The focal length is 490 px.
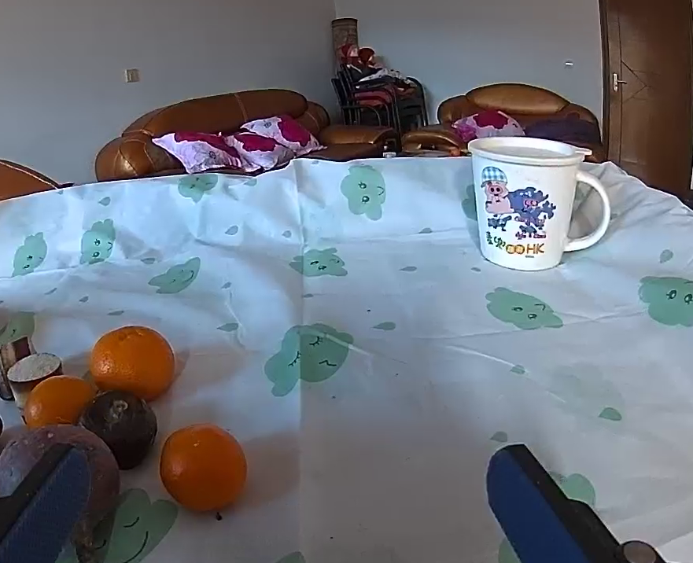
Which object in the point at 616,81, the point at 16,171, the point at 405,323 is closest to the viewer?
the point at 405,323

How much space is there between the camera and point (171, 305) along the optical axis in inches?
13.62

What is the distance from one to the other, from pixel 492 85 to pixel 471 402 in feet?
13.718

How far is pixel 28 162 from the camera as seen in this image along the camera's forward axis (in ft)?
7.246

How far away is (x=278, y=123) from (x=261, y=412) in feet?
10.686

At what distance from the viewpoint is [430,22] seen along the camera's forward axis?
13.319 feet

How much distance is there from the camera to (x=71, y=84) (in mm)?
2345

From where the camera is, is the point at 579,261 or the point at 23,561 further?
the point at 579,261

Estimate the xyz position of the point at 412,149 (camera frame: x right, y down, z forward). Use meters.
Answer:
(0.509, -0.988, 3.527)

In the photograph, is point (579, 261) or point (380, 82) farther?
point (380, 82)

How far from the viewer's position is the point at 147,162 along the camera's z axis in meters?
2.478

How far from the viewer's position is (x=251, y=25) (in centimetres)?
352.8

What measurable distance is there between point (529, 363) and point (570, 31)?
437.5 cm

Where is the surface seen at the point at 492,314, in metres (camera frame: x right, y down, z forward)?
(0.098, 0.021, 0.314)

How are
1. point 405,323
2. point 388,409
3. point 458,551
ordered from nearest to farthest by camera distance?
1. point 458,551
2. point 388,409
3. point 405,323

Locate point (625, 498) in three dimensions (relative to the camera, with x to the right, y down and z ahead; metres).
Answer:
(0.120, 0.087, 0.163)

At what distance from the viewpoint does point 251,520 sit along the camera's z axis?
0.168 m

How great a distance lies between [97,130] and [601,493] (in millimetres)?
3069

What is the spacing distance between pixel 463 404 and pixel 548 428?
1.77 inches

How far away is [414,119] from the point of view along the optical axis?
425.1 centimetres

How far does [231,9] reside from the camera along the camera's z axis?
3.310m

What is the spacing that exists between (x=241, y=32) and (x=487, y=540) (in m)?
3.994

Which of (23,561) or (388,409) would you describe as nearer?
(23,561)
